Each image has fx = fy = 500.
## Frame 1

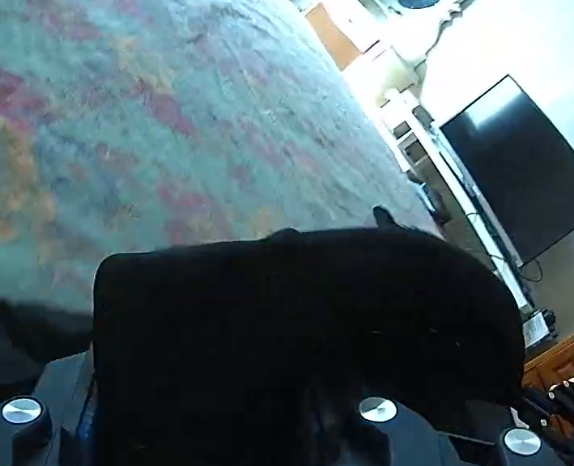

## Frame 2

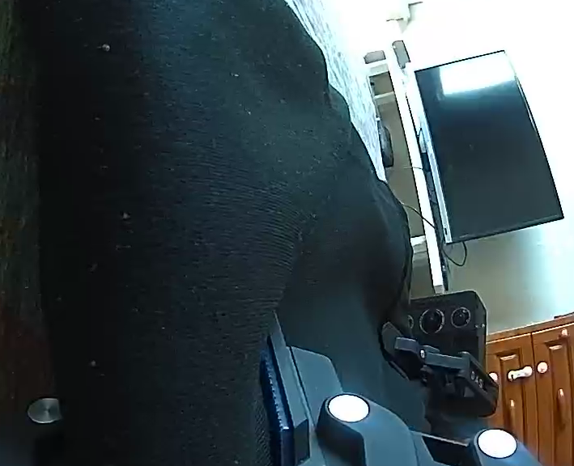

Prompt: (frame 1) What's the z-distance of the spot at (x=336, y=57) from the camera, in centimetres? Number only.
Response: 259.3

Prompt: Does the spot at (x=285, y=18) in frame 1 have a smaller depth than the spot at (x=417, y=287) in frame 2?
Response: yep

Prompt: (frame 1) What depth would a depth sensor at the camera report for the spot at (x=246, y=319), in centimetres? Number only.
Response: 10.0

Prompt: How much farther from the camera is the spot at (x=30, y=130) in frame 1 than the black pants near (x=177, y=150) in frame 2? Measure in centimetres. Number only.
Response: 15.5

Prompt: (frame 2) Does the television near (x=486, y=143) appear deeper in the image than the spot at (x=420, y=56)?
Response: nope

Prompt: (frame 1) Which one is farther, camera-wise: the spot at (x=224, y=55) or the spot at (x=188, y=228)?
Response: spot at (x=224, y=55)

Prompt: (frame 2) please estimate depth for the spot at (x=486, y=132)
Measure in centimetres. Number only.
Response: 195.4

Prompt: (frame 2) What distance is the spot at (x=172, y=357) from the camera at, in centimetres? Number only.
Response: 7.2

